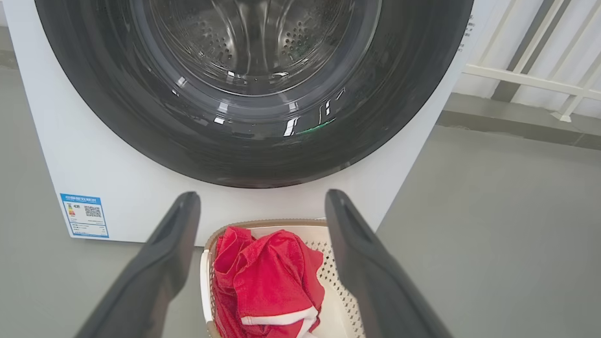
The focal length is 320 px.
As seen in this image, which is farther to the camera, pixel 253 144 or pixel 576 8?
pixel 576 8

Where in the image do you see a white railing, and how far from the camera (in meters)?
(559, 85), 1.742 meters

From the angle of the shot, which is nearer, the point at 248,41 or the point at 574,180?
the point at 248,41

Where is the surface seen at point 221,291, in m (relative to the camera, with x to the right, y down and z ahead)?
(-0.133, 0.211, 0.523)

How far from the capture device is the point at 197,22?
0.427 metres

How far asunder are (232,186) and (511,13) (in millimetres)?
1605

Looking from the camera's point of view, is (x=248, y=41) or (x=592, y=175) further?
(x=592, y=175)

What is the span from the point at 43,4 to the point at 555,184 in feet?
5.521

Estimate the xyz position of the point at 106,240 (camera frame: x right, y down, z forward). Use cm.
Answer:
(-41.6, 15.6, 62.9)

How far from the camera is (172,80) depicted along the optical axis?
43.7 cm

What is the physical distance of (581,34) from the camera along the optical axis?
1.597m

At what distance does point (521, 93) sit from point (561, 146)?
0.360 meters

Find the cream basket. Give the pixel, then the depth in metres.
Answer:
(346,318), 0.624 metres

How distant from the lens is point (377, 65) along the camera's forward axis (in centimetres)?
43.9

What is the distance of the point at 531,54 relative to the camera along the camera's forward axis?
1.651m

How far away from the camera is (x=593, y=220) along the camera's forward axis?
1177 mm

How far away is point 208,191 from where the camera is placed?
55.8 centimetres

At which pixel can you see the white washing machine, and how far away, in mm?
(42, 136), 454 mm

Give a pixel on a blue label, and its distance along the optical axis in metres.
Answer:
(83, 215), 0.563 metres

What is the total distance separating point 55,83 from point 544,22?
6.422ft

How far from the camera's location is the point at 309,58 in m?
0.473
